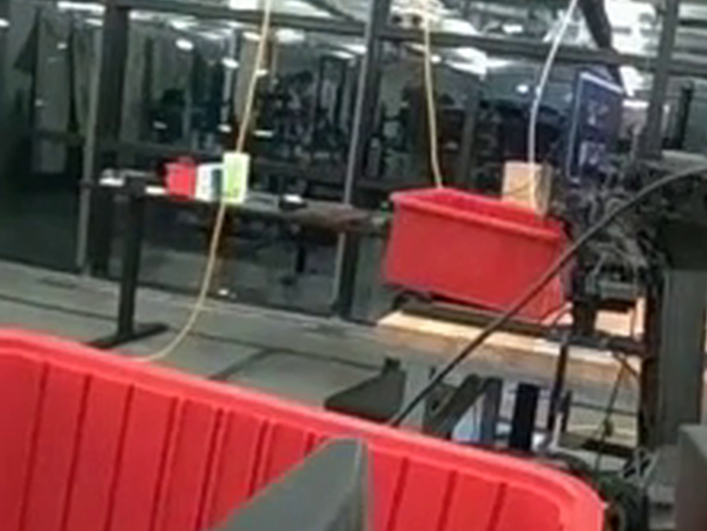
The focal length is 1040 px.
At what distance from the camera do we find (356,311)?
17.679ft

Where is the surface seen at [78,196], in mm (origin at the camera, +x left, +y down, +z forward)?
(1478, -368, 5788)

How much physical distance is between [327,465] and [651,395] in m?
0.78

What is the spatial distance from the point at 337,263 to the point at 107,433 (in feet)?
15.24

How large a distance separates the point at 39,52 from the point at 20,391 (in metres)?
5.38

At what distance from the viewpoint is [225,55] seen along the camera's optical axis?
5565 millimetres

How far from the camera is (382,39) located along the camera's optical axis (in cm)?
533.2

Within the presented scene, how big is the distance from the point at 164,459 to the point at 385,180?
452.8 centimetres

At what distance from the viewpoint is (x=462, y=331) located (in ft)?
7.46

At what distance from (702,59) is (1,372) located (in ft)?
15.52

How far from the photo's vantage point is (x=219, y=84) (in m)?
5.57

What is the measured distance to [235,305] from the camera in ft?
18.17

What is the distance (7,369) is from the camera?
0.74 metres

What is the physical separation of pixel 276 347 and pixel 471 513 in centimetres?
477.8

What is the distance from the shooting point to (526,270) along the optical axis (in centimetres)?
245.6

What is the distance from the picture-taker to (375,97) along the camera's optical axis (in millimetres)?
5266

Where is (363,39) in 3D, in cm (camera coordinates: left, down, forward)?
(-6.2, -114.9, 535.7)

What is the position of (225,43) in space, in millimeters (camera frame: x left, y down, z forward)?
(658, -1165, 5571)
